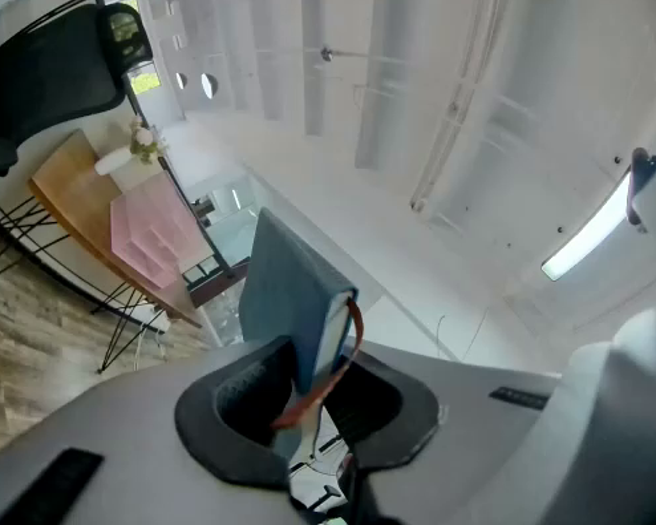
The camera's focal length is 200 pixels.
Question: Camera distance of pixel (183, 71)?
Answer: 3.17 m

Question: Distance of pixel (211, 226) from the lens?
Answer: 4.15 m

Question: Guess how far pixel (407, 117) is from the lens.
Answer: 2.10 m

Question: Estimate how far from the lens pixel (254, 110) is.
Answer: 4.02 m

